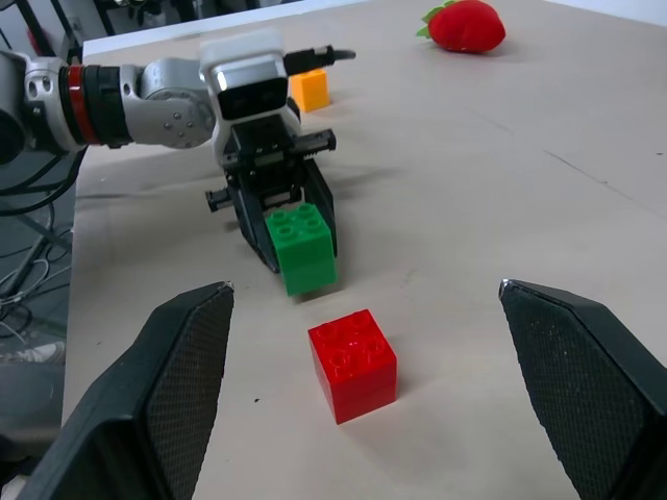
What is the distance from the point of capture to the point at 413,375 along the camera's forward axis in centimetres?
20.0

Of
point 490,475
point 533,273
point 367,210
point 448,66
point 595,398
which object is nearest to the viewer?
point 595,398

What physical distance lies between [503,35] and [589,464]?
1.858 feet

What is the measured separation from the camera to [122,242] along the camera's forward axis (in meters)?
0.303

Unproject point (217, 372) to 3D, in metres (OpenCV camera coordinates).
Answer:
(-0.024, 0.026, 0.087)

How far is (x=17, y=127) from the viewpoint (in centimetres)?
27.2

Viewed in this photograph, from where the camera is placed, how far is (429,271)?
0.252 meters

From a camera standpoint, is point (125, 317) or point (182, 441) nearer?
point (182, 441)

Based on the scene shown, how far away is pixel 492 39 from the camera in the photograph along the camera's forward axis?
51.8 centimetres

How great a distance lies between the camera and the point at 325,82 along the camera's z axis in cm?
43.5

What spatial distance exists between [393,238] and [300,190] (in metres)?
0.073

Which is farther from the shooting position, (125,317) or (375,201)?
(375,201)

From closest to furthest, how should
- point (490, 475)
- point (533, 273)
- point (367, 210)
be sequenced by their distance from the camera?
point (490, 475)
point (533, 273)
point (367, 210)

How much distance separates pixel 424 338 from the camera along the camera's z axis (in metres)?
0.216

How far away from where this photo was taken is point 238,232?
29.9 centimetres

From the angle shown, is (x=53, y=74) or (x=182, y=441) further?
(x=53, y=74)

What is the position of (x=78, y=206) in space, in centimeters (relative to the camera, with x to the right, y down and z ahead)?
(-21.2, -3.5, 34.5)

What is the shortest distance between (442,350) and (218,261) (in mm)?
154

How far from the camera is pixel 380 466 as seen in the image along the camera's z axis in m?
0.170

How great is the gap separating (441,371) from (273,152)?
0.547ft

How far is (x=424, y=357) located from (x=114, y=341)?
0.174m

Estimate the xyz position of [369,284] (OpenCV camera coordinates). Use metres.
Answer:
(0.024, 0.022, 0.248)

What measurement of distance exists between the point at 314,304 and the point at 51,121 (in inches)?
8.88
